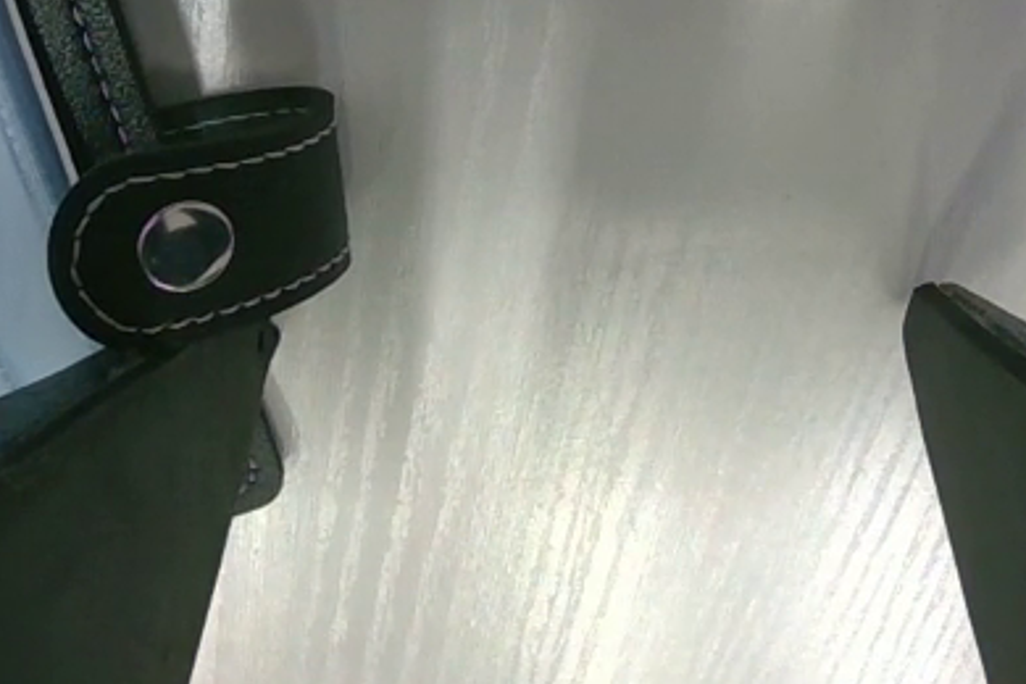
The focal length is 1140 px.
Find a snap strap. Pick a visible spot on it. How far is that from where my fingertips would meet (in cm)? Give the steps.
Where the fingertips would meet: at (579, 306), depth ≈ 15.0 cm
Snap strap: at (198, 240), depth ≈ 12.0 cm
Forward = object depth - fingertip depth = 12.0 - 15.0 = -3.0 cm
Right of the fingertips ≈ -4.0 cm
Down from the fingertips ≈ -1.0 cm
Straight-line distance = sqrt(forward^2 + right^2 + down^2) = sqrt((-3.0)^2 + (-4.0)^2 + (-1.0)^2) = 5.1 cm
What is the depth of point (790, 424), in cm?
16.5
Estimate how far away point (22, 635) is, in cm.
8.8
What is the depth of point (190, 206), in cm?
11.9
